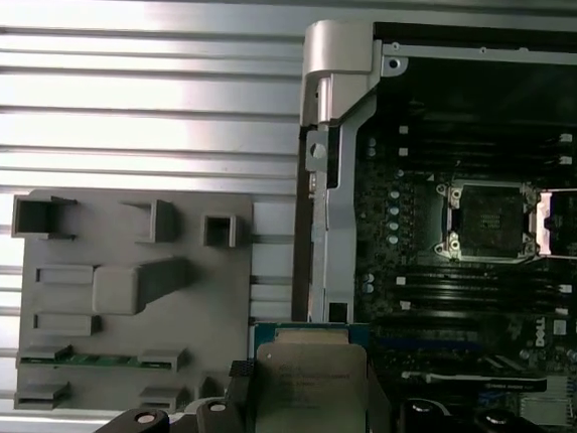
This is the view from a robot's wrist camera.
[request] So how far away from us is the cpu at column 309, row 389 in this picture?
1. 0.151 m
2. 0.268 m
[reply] 1.
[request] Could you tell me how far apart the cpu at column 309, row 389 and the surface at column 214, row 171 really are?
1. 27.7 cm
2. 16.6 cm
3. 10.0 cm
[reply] 1.
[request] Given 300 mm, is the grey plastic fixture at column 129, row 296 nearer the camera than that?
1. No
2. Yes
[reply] 2.
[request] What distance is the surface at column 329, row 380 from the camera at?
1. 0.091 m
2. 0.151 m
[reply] 2.
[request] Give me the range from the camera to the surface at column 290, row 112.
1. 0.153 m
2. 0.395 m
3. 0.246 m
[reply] 2.
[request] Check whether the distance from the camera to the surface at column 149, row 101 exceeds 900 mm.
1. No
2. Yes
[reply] 1.
